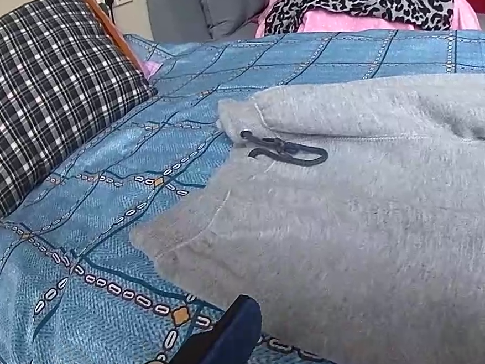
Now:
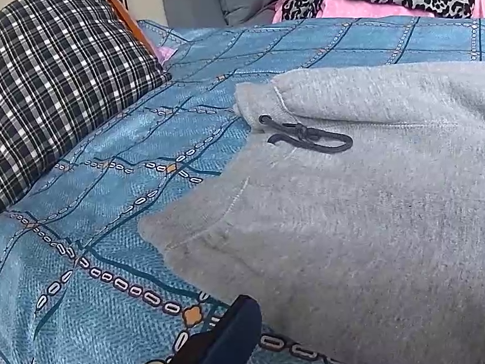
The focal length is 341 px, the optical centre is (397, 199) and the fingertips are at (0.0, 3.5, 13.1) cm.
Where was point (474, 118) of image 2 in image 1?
[442, 129]
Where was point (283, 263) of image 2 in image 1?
[261, 267]
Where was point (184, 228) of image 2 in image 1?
[173, 237]
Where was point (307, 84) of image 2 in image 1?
[285, 101]
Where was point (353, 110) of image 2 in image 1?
[328, 125]
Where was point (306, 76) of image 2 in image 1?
[283, 93]
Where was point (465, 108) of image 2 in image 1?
[434, 120]
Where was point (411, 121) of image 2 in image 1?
[382, 135]
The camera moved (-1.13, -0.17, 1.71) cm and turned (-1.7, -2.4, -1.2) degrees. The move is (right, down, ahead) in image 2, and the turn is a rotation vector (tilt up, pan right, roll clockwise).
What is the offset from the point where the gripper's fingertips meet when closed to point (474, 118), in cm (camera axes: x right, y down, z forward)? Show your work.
Match in image 1: (442, 129)
Lens distortion: too large to triangulate
Depth by eye ≈ 28.3 cm
Right of the camera ≈ 6.6 cm
Down from the camera ≈ -7.0 cm
Offset = (right, down, depth) - fingertips = (6.6, -7.0, 28.3) - (0.0, 3.5, 13.1) = (6.6, -10.5, 15.2) cm
Between the fingers? no
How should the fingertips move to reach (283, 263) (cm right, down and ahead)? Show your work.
Match in image 1: (261, 267)
Lens distortion: too large to triangulate
Depth by eye ≈ 17.3 cm
Right of the camera ≈ -6.1 cm
Down from the camera ≈ 3.4 cm
Offset = (right, down, depth) - fingertips = (-6.1, 3.4, 17.3) - (0.0, 3.5, 13.1) = (-6.1, -0.1, 4.2) cm
Between the fingers? no
